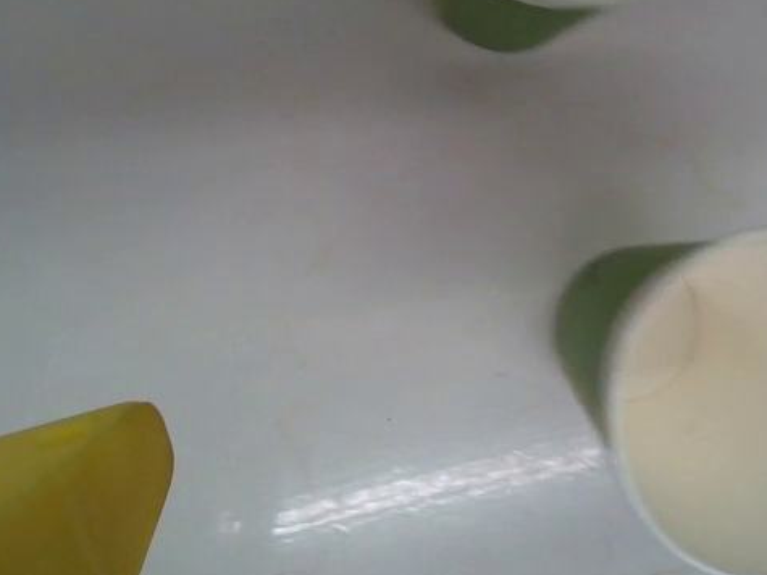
Question: how far r the fingers from the green paper cup @ (703,351)
[A] 78 mm [B] 199 mm [C] 318 mm [D] 124 mm
Answer: [B]

